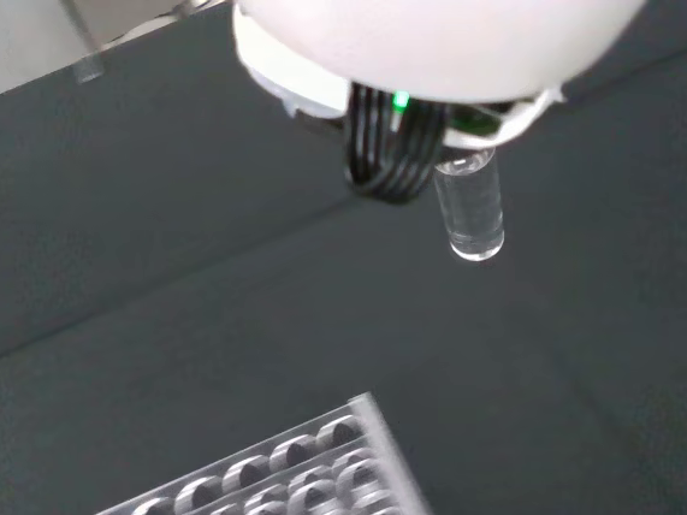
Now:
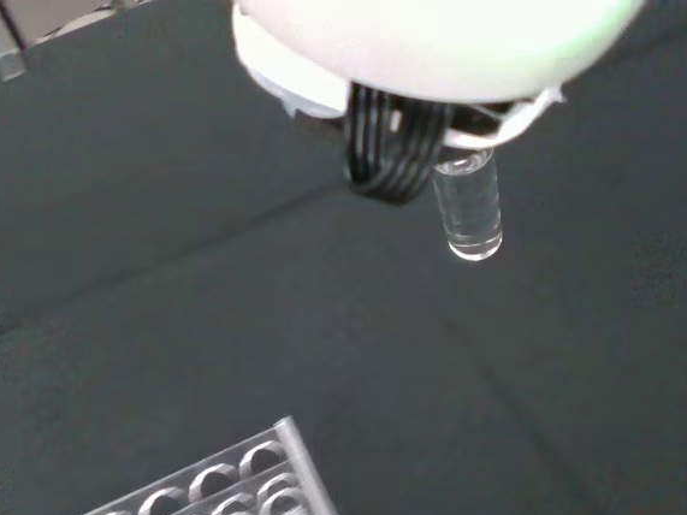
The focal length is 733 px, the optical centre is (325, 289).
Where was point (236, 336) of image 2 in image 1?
[311, 316]
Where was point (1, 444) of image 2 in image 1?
[93, 417]
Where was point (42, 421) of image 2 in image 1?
[130, 396]
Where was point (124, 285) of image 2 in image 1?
[203, 270]
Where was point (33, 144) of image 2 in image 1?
[112, 139]
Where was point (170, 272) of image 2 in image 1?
[246, 257]
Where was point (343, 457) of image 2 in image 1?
[419, 431]
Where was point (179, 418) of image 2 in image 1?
[259, 393]
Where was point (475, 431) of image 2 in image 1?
[551, 407]
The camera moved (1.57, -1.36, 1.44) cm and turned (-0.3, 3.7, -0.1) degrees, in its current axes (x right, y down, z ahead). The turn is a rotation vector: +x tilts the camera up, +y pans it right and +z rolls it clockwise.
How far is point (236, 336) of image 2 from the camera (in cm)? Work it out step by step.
Same point in image 1: (311, 316)
Lens distortion: small
Corrected for the turn = (311, 316) rotated by (0.3, -3.7, 0.1) degrees = (263, 312)
Shift in x = 263 - 236 = 27 px
Pixels from centre = 263 - 325 = -62 px
Depth = (focal length · move right - pixels from centre · move ahead) / shift = (733 · 1.57 - (-62) · 1.44) / 27 = (1150.81 - (-89.28)) / 27 = 1240.09 / 27 = 45.9 cm
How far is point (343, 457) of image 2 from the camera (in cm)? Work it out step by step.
Same point in image 1: (419, 431)
Lens distortion: small
Corrected for the turn = (419, 431) rotated by (0.3, -3.7, 0.1) degrees = (371, 426)
Shift in y = 426 - 457 = -31 px
Pixels from centre = 426 - 289 = 137 px
Depth = (focal length · move down - pixels from centre · move ahead) / shift = (733 · (-1.36) - 137 · 1.44) / (-31) = (-996.88 - 197.28) / (-31) = -1194.16 / (-31) = 38.5 cm
